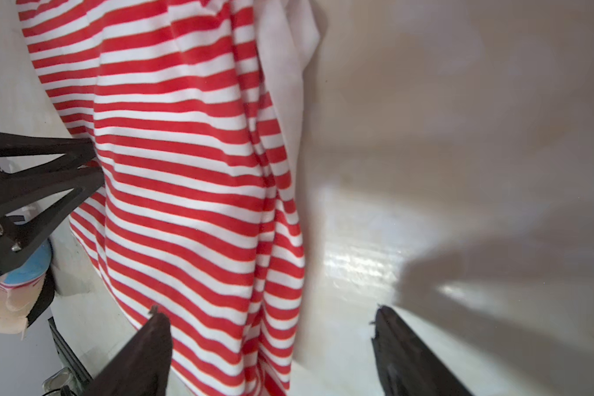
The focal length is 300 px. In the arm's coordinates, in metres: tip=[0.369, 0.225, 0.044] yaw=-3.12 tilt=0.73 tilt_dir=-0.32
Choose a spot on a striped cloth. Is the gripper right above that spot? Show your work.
Striped cloth: at (141, 41)
Going straight down, the gripper lands at: (328, 280)
Offset right in the image ≈ -0.083 m
Offset up in the image ≈ 0.089 m
Image right, in the arm's axes = (cos(yaw), sin(yaw)) = (cos(-3.12), sin(-3.12)) = (-1.000, -0.022)
Image up, in the arm's axes = (-sin(yaw), cos(yaw)) = (0.022, -1.000)
Move = offset right × image right + offset up × image up = -0.083 × (-1.000, -0.022) + 0.089 × (0.022, -1.000) = (0.085, -0.087) m
New position = tip + move = (0.369, 0.225) + (0.085, -0.087) = (0.454, 0.138) m
Length of the move = √(0.085² + (-0.087)²) = 0.122 m
Lined up (within 0.02 m)? 0.122 ≥ 0.02, so no
